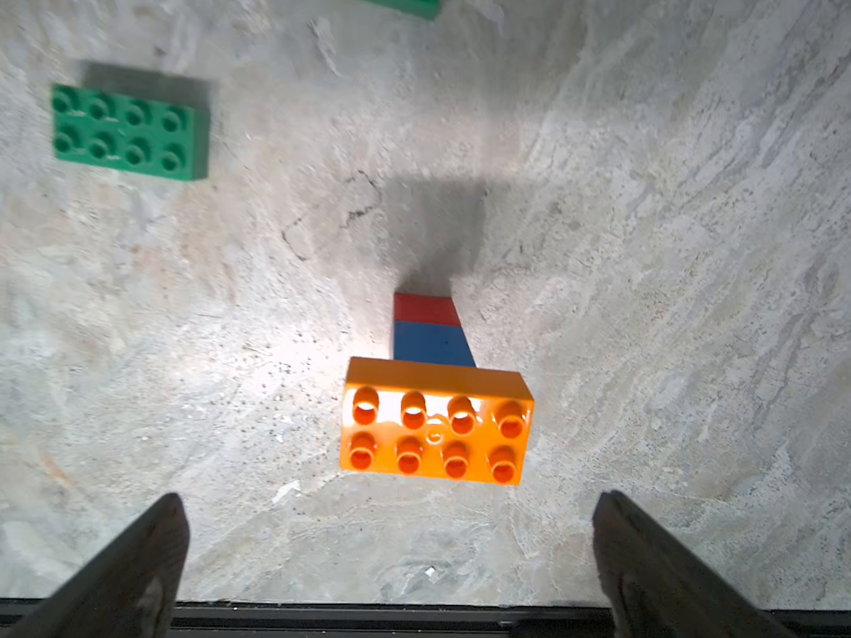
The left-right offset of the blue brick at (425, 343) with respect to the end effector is 1.6 cm to the right.
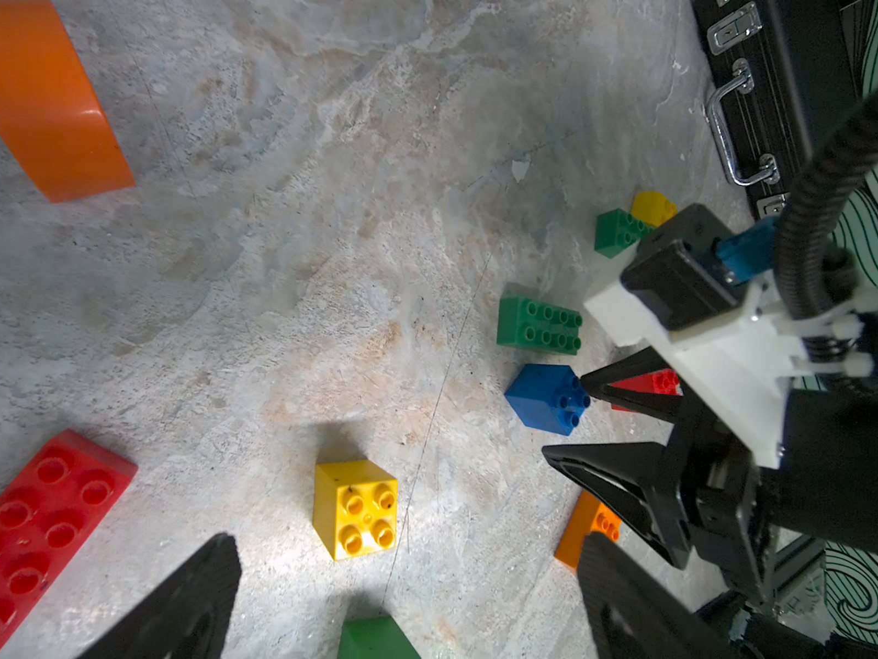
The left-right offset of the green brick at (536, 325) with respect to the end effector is 9.2 cm to the right.
